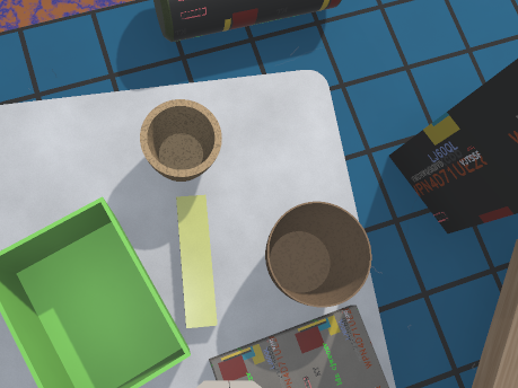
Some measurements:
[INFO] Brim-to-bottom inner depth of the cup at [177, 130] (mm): 34
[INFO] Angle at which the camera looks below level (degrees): 74
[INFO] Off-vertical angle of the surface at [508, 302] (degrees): 0
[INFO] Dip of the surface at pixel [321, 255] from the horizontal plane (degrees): 1
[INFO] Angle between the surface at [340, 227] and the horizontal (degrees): 80
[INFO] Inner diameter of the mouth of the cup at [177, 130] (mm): 43
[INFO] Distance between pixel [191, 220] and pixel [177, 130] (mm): 64
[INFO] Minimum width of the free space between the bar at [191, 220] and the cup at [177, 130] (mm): 10
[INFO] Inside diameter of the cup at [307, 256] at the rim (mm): 61
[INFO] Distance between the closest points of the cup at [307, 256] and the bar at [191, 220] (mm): 36
